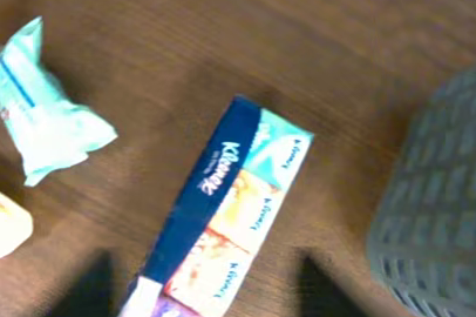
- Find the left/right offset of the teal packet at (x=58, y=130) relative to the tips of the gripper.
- 12.3 cm to the left
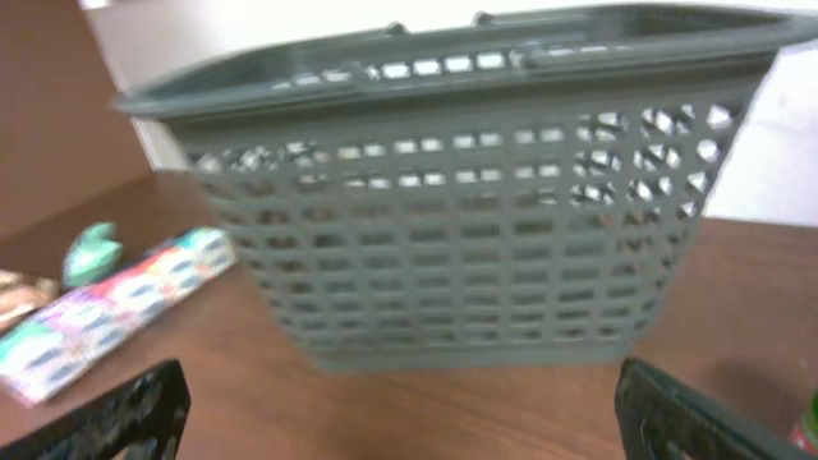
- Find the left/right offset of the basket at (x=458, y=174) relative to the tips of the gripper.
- 3.2 cm to the right
